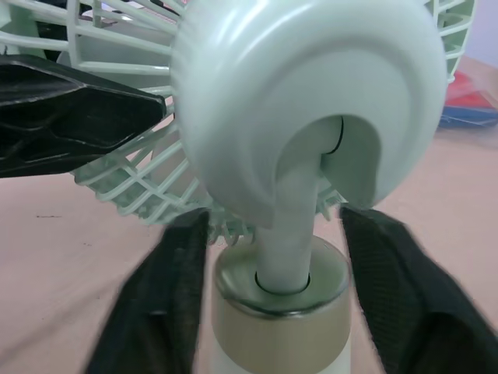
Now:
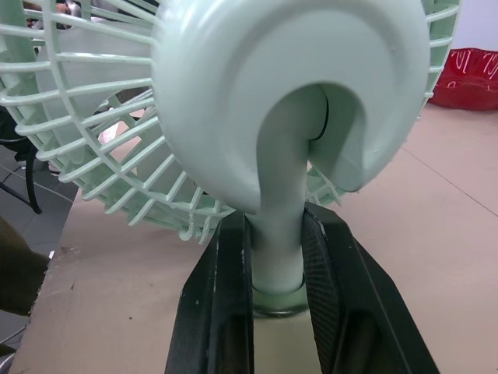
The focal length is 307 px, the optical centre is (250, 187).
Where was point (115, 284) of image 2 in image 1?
out of view
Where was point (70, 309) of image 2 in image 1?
out of view
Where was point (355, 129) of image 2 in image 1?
moved
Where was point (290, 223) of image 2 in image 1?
moved
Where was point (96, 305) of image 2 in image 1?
out of view
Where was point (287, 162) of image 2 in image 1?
moved
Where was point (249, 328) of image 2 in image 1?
on the gripper
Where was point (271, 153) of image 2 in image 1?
moved
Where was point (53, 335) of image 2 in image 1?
out of view
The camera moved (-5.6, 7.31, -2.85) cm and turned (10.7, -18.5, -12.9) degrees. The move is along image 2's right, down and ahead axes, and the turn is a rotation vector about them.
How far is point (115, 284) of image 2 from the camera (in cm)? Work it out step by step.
In image 1: out of view, so can't triangulate
Depth: about 22.9 cm
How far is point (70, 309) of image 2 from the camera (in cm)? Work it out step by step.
In image 1: out of view, so can't triangulate
Depth: about 21.4 cm
